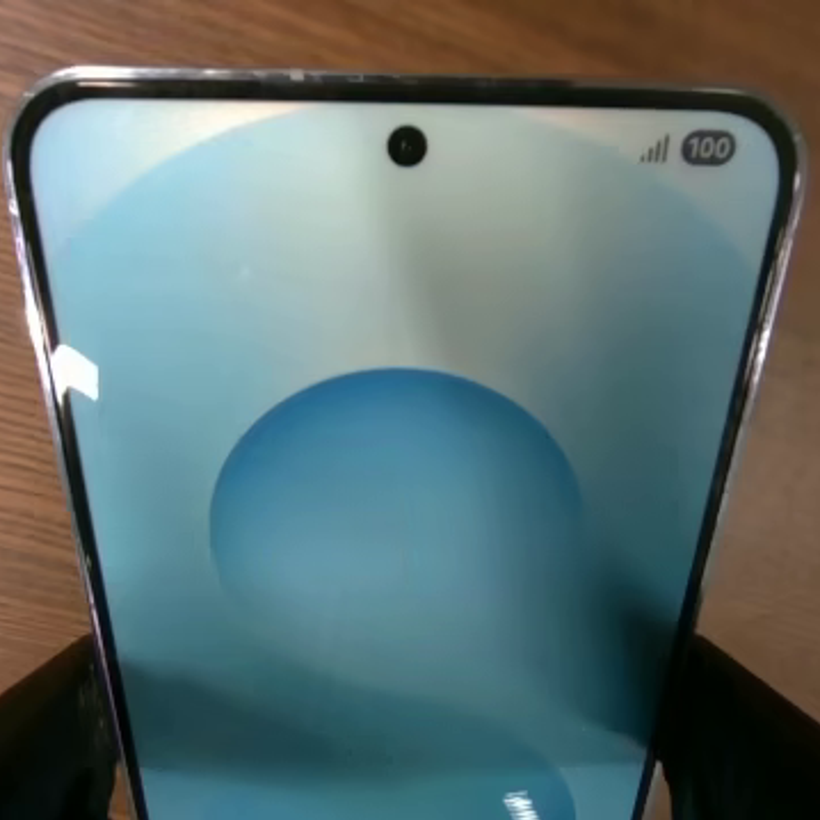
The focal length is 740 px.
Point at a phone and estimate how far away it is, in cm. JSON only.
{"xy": [403, 288], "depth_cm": 6.9}
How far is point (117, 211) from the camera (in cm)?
6.6
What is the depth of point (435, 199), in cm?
6.6
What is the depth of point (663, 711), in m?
0.09
